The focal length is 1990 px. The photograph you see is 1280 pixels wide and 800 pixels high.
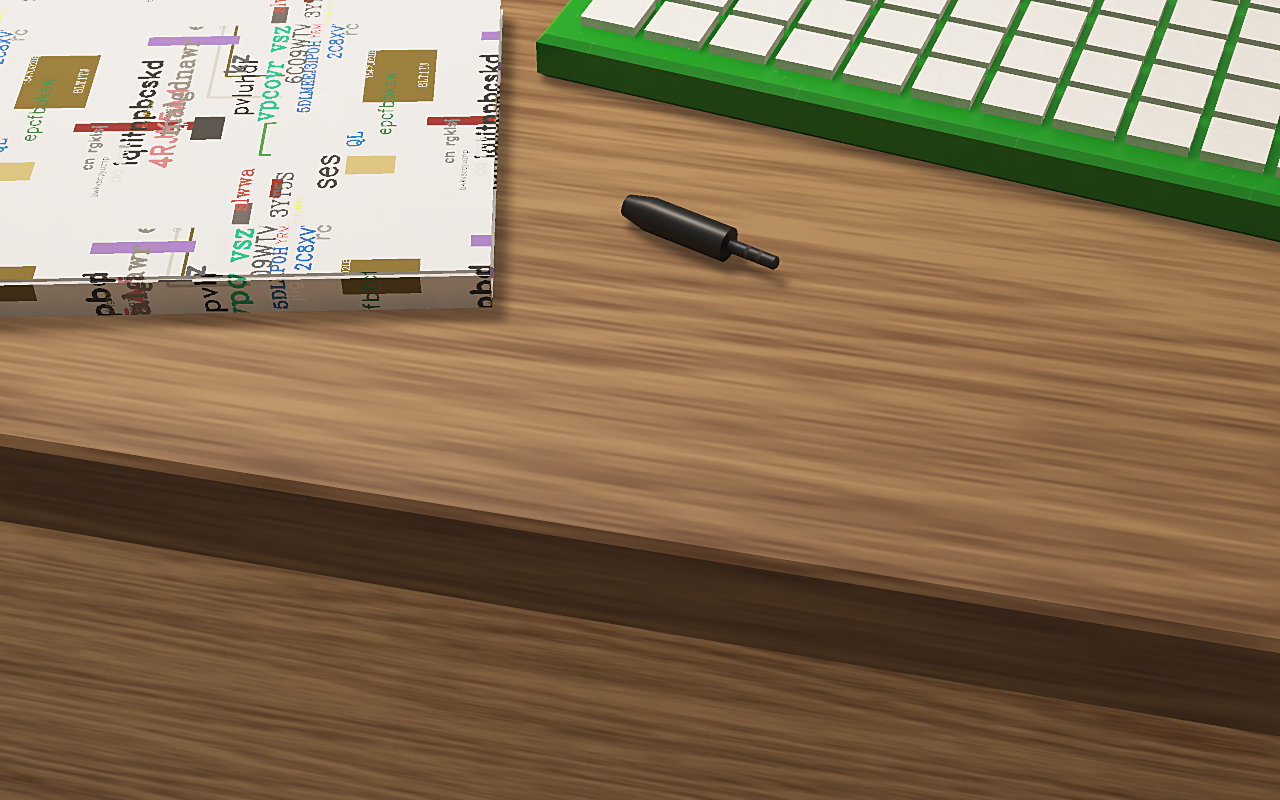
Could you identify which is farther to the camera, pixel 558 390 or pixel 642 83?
pixel 642 83

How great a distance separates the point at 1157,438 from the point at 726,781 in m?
0.896

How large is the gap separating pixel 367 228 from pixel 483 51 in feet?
0.272

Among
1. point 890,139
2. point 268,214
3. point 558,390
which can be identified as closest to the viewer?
point 558,390

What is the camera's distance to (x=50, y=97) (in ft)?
1.744

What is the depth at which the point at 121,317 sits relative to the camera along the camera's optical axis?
48.2 centimetres

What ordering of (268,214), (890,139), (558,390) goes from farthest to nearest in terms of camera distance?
(890,139), (268,214), (558,390)

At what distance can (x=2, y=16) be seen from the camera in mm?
561

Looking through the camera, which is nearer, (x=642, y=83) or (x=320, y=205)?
(x=320, y=205)

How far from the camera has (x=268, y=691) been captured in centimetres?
136.6

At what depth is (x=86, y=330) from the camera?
1.569ft

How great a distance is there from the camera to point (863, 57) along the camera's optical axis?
1.755 ft

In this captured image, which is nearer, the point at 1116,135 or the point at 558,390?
the point at 558,390

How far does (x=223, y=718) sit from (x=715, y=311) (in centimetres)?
94.7

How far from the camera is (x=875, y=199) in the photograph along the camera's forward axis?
20.33 inches

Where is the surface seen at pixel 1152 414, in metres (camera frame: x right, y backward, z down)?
(0.118, -0.456, 0.003)

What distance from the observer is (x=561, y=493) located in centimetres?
43.8

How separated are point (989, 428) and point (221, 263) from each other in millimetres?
187

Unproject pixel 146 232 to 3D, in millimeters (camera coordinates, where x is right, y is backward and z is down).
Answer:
(-121, -488, -41)

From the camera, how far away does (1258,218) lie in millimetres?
499

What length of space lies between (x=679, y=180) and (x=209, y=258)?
0.407 feet

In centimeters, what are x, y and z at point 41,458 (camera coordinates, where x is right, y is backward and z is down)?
(-13.6, -45.2, 1.3)

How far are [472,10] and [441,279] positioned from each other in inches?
4.65
